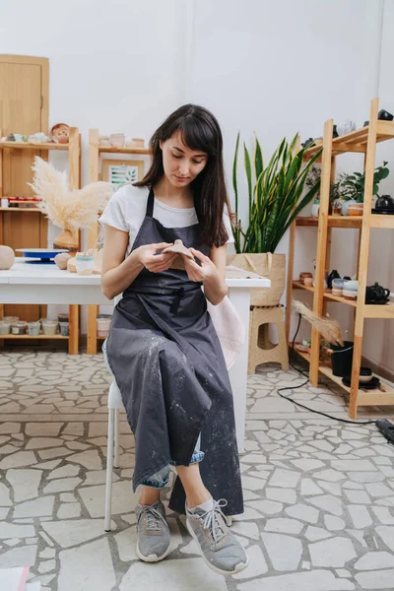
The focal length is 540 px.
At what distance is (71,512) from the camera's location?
191 centimetres

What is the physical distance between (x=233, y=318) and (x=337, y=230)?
245 cm

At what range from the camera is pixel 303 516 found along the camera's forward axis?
194cm

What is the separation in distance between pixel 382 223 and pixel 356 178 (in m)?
0.70

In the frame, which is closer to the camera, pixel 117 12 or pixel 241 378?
pixel 241 378

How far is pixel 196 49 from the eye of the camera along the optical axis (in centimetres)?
402

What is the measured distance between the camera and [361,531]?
1857 millimetres

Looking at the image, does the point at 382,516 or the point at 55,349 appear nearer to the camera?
the point at 382,516

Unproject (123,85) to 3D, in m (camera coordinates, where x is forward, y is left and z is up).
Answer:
(4.30, 0.58, 1.67)

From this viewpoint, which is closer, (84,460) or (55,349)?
(84,460)

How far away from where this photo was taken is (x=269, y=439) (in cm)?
265

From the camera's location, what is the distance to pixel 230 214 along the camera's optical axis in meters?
2.00

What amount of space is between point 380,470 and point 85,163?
3.18 metres

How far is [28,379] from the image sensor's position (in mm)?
3502

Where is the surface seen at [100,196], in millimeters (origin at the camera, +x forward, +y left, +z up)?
(2395, 425, 438)

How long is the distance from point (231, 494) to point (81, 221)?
4.39 feet

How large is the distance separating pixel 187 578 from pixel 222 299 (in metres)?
0.91

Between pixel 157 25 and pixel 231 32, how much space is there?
656 mm

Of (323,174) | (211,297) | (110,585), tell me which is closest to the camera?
(110,585)

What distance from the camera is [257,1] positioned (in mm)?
4000

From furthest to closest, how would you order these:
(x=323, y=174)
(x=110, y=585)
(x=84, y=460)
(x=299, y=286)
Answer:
(x=299, y=286) > (x=323, y=174) > (x=84, y=460) > (x=110, y=585)

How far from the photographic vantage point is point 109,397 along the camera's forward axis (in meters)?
1.77

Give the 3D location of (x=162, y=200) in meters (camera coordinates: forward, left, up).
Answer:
(1.93, 0.12, 0.34)
